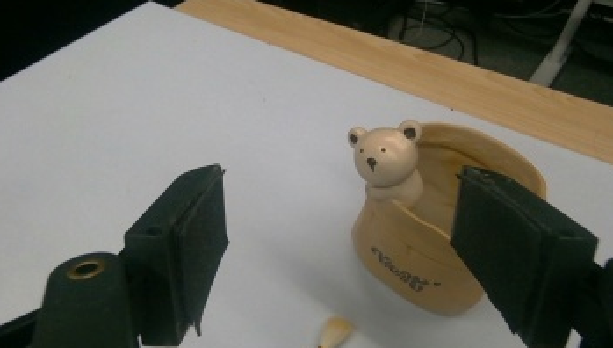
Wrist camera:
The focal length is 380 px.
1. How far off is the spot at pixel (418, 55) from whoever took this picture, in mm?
412mm
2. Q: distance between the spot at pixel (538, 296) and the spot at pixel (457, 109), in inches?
12.1in
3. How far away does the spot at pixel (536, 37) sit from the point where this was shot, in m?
1.621m
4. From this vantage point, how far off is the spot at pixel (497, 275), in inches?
3.2in
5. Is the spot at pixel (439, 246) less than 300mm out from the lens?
yes
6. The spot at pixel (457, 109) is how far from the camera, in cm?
35.2cm
